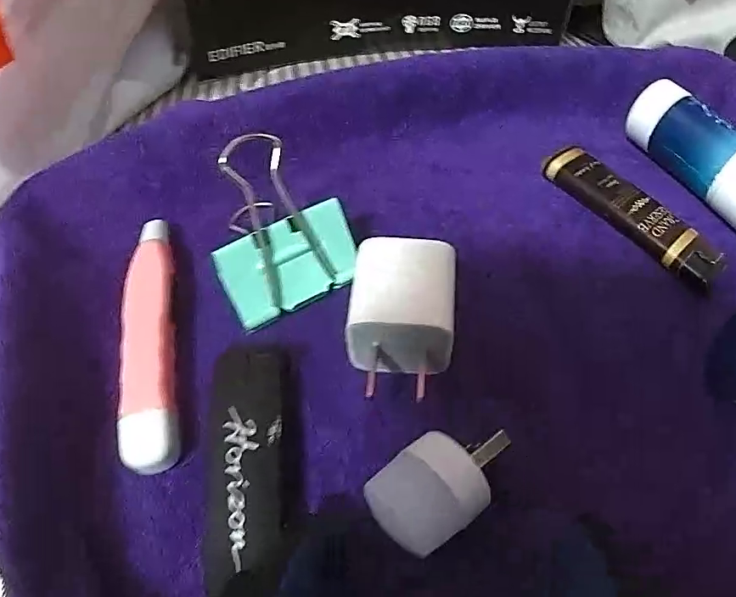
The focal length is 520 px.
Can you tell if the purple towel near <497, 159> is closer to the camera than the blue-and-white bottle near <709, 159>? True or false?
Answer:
false
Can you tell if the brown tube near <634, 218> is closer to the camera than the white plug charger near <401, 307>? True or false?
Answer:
false
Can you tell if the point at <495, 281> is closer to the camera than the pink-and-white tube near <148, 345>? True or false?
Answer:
false
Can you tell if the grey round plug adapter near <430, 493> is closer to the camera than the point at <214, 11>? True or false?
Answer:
true
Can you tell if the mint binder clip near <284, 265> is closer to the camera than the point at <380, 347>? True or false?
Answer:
false
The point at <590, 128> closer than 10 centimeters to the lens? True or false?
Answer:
false
